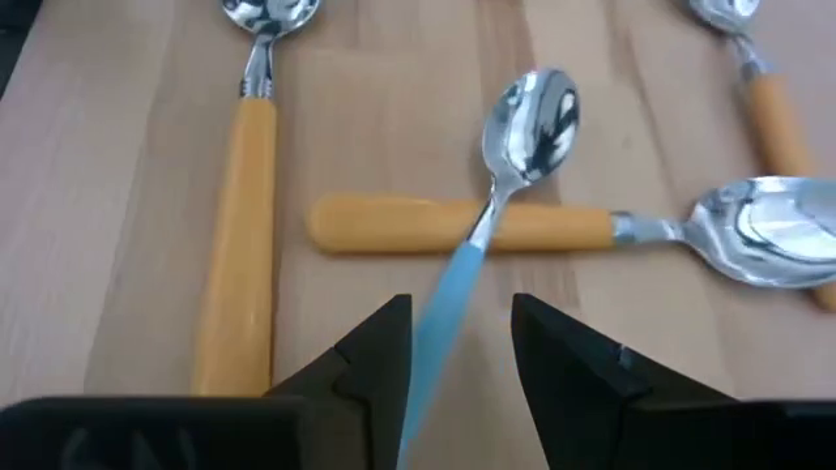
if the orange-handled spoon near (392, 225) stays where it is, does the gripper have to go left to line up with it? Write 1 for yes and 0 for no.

1

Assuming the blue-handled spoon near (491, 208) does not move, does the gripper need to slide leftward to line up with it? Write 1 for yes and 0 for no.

0

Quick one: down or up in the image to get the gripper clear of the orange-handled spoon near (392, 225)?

down

